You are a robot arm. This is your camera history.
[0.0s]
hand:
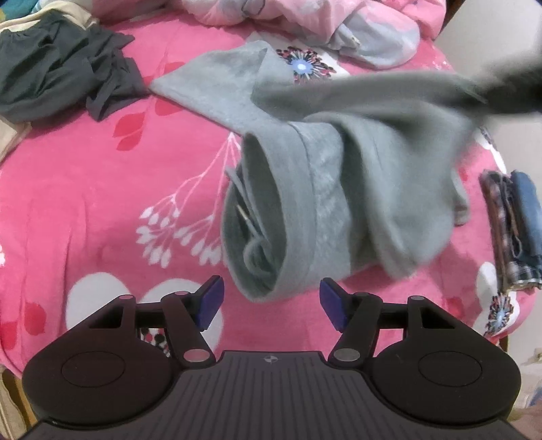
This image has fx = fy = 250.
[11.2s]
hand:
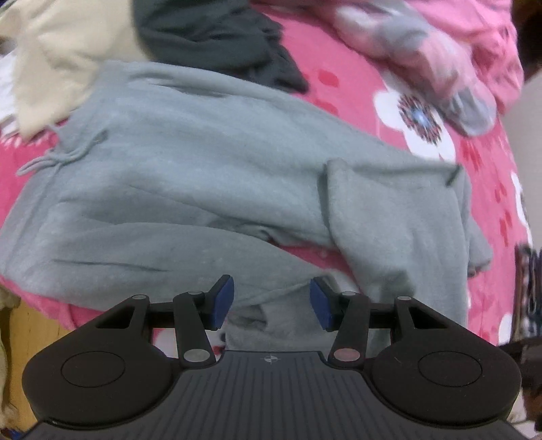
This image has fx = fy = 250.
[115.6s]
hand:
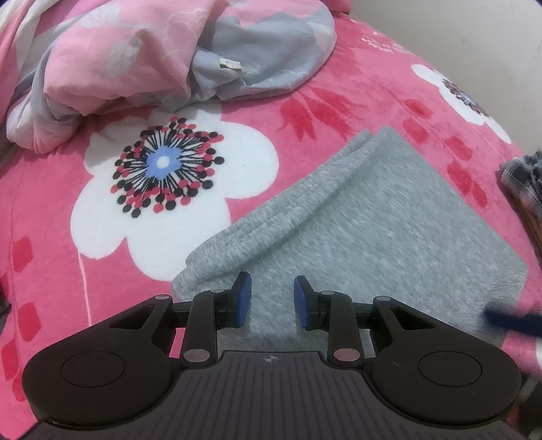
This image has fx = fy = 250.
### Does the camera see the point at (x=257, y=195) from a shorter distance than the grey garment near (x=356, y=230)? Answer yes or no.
No.

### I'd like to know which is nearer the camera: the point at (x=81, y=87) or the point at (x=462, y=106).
point at (x=81, y=87)

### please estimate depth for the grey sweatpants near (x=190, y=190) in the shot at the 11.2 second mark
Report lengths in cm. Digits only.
25.4

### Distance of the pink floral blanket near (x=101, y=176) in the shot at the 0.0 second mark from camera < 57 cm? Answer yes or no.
Yes.

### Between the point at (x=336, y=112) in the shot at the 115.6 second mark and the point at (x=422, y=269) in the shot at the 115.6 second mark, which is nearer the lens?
point at (x=422, y=269) in the shot at the 115.6 second mark

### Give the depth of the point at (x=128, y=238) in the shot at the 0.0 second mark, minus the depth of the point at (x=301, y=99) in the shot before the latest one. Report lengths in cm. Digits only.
-10.3

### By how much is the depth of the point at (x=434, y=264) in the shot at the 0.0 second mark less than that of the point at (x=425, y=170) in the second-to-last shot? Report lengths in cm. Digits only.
5.5

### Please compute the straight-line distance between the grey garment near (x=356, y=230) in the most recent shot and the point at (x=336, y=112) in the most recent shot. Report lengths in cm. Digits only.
20.1

